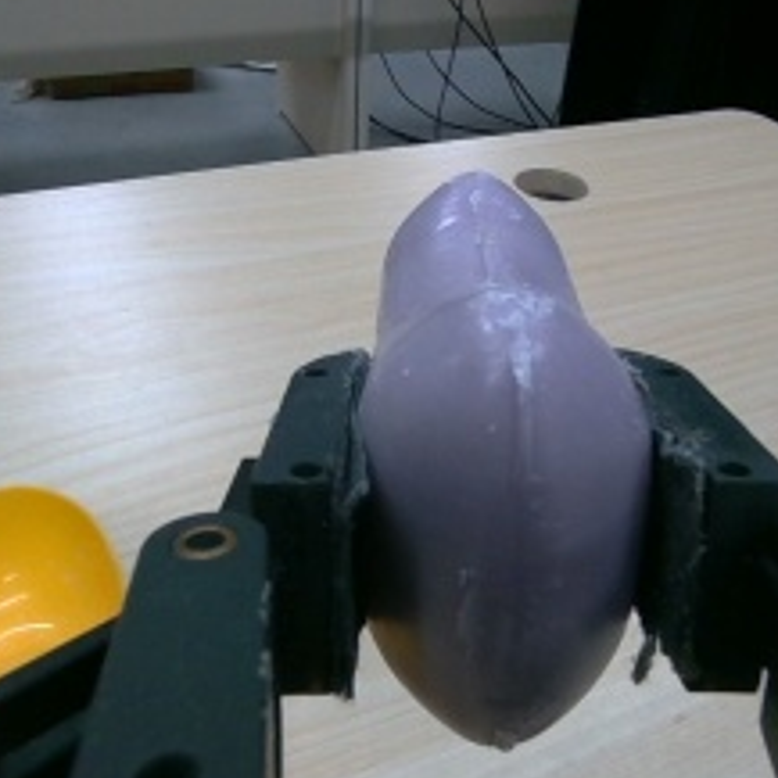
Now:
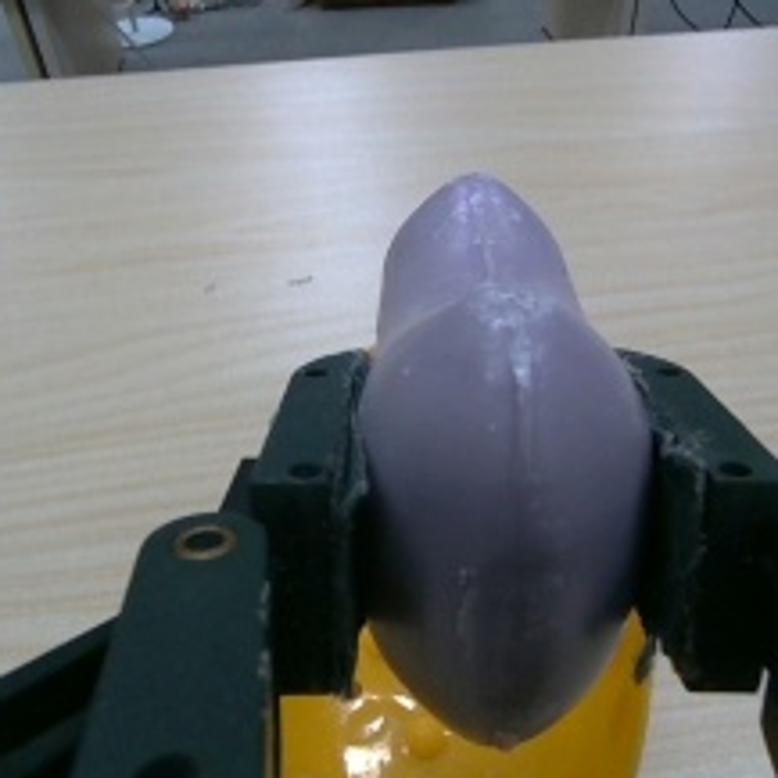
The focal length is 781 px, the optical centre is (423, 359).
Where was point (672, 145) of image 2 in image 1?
[297, 266]
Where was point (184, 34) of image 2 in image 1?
out of view
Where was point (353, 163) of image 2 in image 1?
out of view
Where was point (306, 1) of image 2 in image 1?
[35, 92]
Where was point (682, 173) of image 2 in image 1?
[302, 293]
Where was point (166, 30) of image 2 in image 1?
out of view
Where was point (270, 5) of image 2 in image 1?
out of view
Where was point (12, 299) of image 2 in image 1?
out of view
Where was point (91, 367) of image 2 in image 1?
out of view
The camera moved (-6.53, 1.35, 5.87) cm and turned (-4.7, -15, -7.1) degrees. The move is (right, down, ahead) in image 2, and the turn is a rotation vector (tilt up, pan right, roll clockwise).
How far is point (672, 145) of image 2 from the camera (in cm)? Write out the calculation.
Same point in image 1: (297, 266)
Lens distortion: small
Corrected for the turn = (297, 266) rotated by (4.7, 15, 7.1) degrees = (519, 198)
Shift in x = 519 − 672 = -153 px
Pixels from centre = 519 − 423 = 96 px
Depth = (focal length × move right − pixels from centre × move ahead) ÷ shift = (781 × (-6.53) − 96 × 5.87) ÷ (-153) = (-5099.93 − 563.52) ÷ (-153) = -5663.45 ÷ (-153) = 37.0 cm
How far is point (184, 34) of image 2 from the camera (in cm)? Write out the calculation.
Same point in image 1: out of view, so can't triangulate
Depth ≈ 254.4 cm
